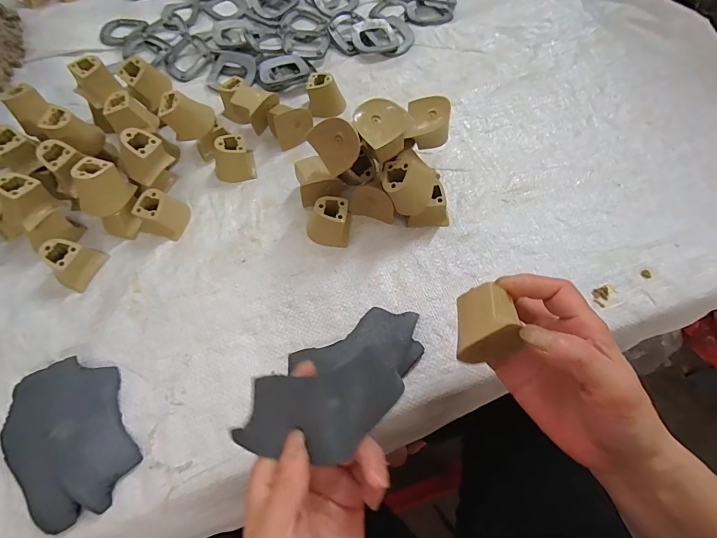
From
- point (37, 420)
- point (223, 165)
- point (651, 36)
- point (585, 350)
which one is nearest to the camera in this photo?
point (585, 350)

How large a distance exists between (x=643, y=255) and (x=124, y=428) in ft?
1.62

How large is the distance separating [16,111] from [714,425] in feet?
4.93

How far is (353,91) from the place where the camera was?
47.4 cm

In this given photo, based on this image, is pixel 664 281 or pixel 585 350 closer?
pixel 585 350

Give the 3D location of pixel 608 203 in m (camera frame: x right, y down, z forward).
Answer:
(0.262, -0.068, 0.390)

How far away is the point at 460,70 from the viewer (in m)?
0.48

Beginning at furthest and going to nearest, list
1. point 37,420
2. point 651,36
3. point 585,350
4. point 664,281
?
point 651,36 → point 664,281 → point 37,420 → point 585,350

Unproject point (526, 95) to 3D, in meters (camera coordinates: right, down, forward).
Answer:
(0.208, -0.215, 0.462)

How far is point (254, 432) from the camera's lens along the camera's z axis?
0.23m

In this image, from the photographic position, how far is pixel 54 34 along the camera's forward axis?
533mm

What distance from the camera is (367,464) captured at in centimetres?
21.7

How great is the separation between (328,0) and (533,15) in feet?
0.96

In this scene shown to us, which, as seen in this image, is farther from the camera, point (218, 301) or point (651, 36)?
point (651, 36)

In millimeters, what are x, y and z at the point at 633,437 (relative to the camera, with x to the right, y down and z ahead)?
(145, 89, 197)

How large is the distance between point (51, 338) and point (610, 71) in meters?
0.70

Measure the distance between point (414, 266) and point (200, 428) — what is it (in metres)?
0.24

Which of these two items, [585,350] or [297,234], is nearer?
[585,350]

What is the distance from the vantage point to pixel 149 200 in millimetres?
367

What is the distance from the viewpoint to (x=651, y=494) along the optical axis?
218mm

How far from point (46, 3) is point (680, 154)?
0.89 m

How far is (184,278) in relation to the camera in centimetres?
36.6

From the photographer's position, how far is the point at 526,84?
0.47m
